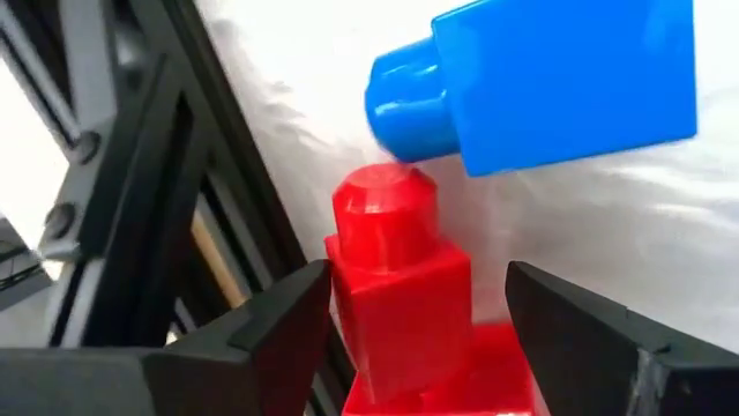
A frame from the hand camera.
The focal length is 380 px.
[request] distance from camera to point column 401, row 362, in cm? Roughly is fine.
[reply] 10 cm
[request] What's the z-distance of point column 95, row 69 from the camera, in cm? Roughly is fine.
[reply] 9 cm
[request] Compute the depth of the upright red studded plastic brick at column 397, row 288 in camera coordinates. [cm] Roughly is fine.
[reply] 9 cm
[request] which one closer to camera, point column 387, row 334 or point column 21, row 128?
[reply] Point column 387, row 334
